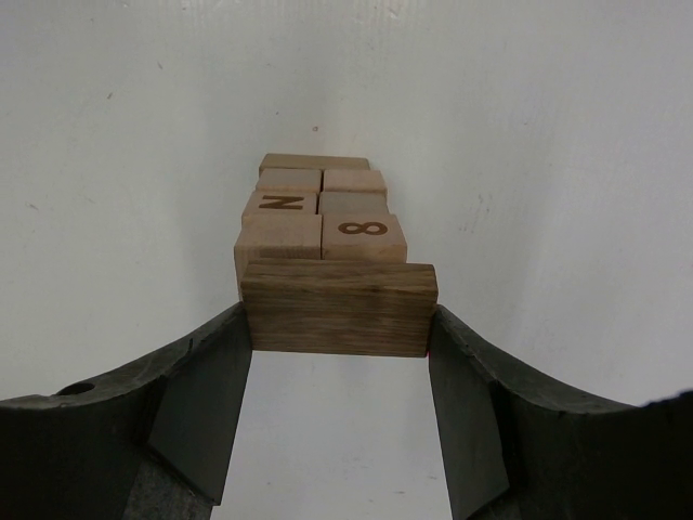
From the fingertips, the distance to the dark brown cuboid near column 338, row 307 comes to 14 mm.
